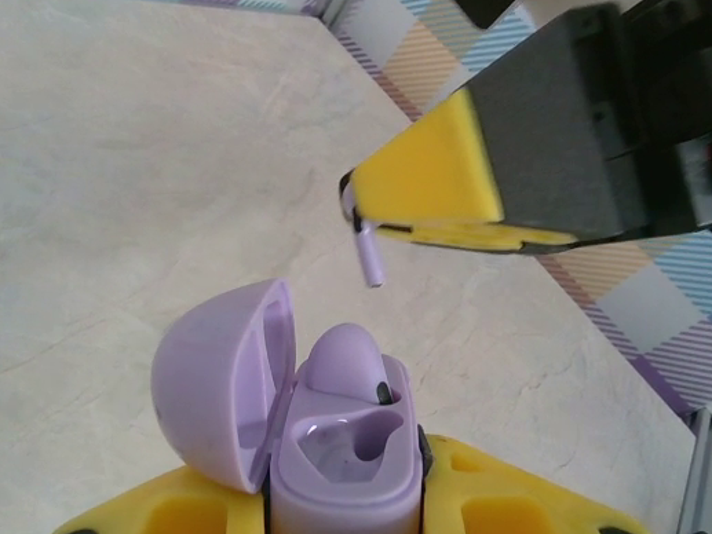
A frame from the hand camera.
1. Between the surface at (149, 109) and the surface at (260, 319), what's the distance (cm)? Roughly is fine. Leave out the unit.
42
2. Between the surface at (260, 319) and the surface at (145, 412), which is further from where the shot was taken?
surface at (145, 412)
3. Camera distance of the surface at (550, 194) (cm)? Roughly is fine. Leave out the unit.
14
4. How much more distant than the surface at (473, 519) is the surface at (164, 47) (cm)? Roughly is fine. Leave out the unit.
44
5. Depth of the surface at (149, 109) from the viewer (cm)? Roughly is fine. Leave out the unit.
44
